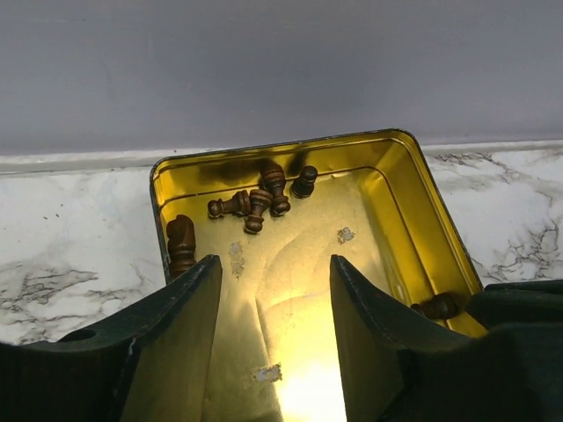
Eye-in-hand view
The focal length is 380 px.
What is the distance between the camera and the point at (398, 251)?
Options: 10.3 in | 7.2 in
10.3 in
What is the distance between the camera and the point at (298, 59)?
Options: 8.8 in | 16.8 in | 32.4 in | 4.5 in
8.8 in
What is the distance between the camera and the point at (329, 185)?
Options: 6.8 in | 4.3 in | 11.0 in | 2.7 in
11.0 in
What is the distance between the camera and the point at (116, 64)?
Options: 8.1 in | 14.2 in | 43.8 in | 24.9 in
8.1 in
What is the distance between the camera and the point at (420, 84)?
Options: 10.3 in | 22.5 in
10.3 in
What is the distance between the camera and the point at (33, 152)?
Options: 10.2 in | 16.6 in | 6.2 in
10.2 in
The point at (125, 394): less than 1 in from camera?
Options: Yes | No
No
